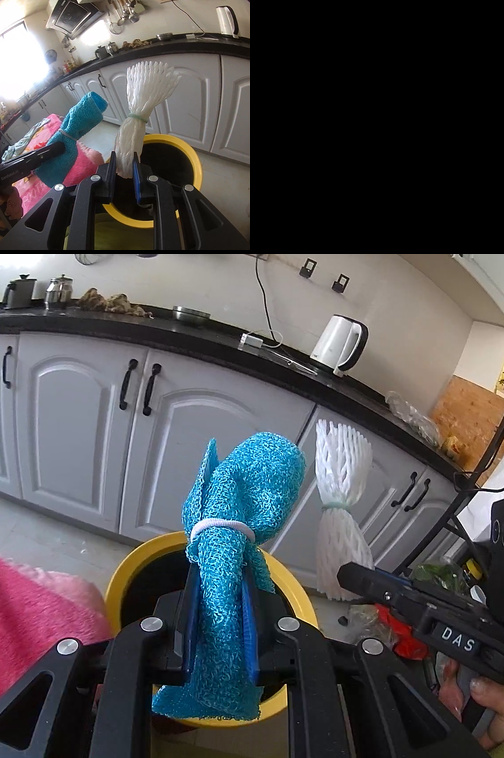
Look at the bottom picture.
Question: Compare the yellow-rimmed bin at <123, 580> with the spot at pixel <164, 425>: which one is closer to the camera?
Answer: The closer one is the yellow-rimmed bin at <123, 580>.

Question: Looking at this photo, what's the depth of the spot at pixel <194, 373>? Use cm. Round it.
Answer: Somewhere near 53 cm.

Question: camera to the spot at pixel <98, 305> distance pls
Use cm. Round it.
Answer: Roughly 68 cm from the viewpoint.

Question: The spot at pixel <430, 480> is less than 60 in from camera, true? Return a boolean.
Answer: True

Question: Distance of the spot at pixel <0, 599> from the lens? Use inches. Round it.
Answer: Roughly 6 in.

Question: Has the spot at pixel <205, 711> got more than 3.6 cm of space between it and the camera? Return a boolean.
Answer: True

